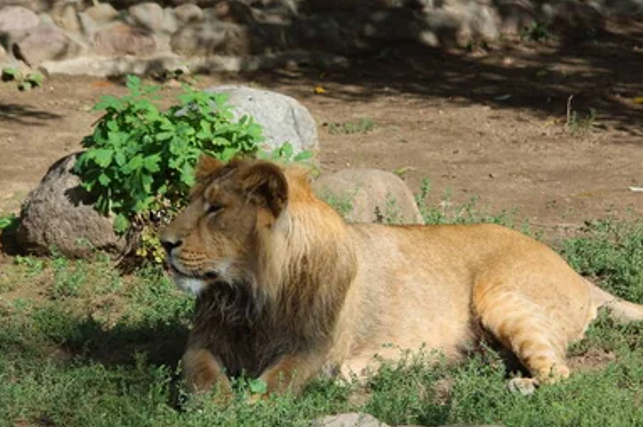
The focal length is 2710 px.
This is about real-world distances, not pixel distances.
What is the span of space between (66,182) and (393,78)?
11.1 metres

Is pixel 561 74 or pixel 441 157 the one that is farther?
pixel 561 74

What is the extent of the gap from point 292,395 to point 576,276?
127 inches

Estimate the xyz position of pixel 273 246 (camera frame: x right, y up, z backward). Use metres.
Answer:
(-0.19, -0.13, -10.98)

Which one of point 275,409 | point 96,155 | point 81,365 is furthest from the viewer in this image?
point 96,155

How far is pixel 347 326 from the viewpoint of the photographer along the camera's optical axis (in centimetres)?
1208

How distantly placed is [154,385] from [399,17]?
18437 mm

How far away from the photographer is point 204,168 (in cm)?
1138

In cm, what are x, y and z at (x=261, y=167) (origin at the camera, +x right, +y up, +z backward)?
(-23, 18, -1059)

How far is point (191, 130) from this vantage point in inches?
612

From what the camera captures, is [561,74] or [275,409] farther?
[561,74]

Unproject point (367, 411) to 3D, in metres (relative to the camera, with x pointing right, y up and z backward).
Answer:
(0.19, -0.82, -11.28)

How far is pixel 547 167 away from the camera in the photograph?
21.1 meters

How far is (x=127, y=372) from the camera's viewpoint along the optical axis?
1228 cm

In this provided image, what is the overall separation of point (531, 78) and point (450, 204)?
27.3ft

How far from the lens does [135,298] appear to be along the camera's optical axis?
14926mm

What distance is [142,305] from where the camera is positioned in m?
14.7

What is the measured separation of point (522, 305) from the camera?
12.7m

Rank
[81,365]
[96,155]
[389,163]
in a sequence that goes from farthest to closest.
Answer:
[389,163]
[96,155]
[81,365]

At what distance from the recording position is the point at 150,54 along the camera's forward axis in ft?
86.9

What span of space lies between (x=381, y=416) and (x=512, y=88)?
50.1ft

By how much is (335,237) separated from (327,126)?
1189 cm
